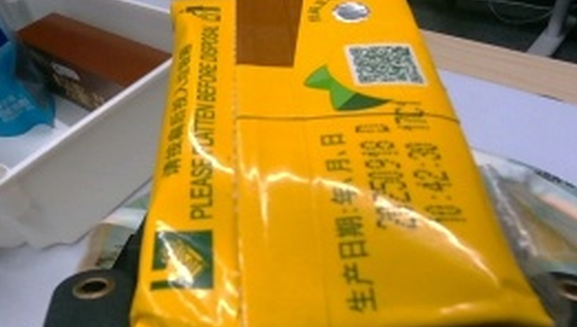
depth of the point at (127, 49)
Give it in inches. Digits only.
14.9
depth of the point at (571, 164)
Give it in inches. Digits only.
12.8
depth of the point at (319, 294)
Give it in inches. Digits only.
2.3
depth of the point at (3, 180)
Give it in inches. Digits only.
9.3
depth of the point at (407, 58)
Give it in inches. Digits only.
3.5
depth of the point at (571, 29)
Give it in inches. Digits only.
64.7
